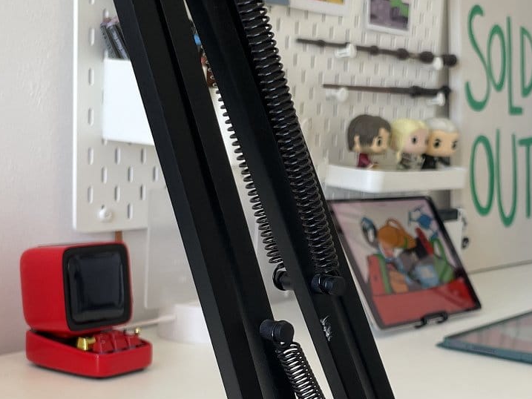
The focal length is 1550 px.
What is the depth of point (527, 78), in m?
1.714
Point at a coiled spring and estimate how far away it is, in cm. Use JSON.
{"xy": [253, 35], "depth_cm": 69.7}
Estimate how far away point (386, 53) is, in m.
1.482
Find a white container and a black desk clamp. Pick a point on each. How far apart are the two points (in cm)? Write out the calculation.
White container: at (392, 179), depth ≈ 137.2 cm
Black desk clamp: at (256, 356), depth ≈ 69.8 cm
Offset across the image ≈ 15.7 cm
Depth offset = 137.2 - 69.8 = 67.4 cm
Total distance = sqrt(offset across the image^2 + depth offset^2) = sqrt(15.7^2 + 67.4^2) = 69.2 cm
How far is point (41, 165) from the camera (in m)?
1.162
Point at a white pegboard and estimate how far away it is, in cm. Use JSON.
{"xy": [305, 67], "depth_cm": 138.2}
